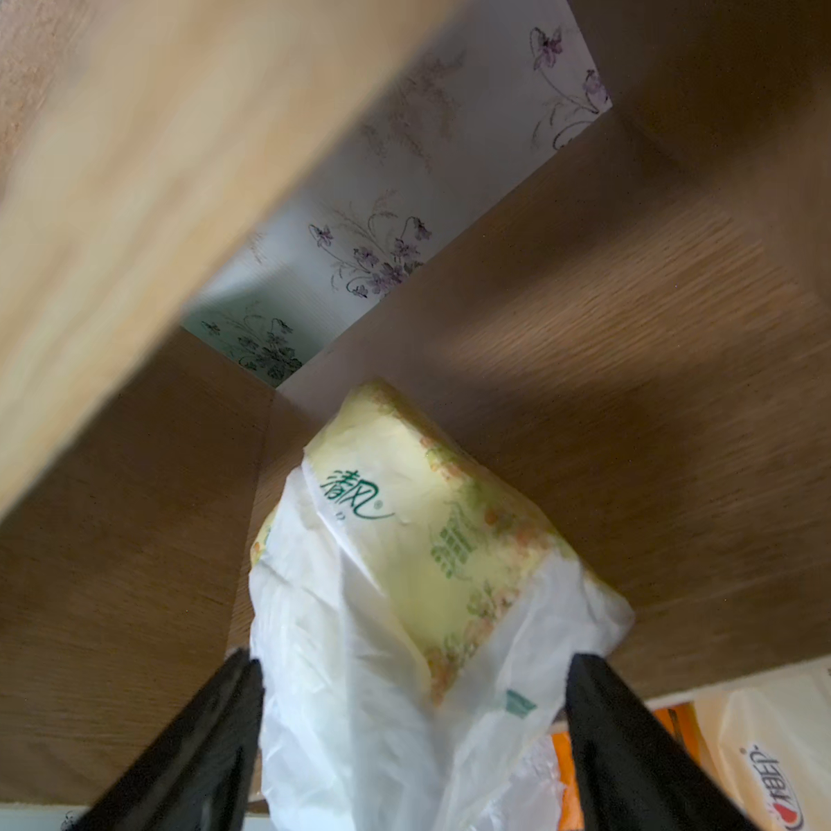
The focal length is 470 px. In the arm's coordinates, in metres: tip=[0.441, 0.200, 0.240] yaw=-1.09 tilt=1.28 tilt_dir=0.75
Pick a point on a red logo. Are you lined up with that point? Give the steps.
Red logo: pixel (781, 800)
Where the gripper would land if lowered straight down: (468, 700)
Offset right in the image ≈ 0.032 m
Offset up in the image ≈ -0.011 m
Image right, in the arm's axes = (cos(yaw), sin(yaw)) = (cos(-1.09), sin(-1.09)) = (0.462, -0.887)
Image up, in the arm's axes = (-sin(yaw), cos(yaw)) = (0.887, 0.462)
Move = offset right × image right + offset up × image up = 0.032 × (0.462, -0.887) + (-0.011) × (0.887, 0.462) = (0.005, -0.033) m
Target = tip + move = (0.441, 0.200) + (0.005, -0.033) = (0.446, 0.167) m
Length of the move = √(0.005² + (-0.033)²) = 0.033 m
Lined up (within 0.02 m)? 0.033 ≥ 0.02, so no
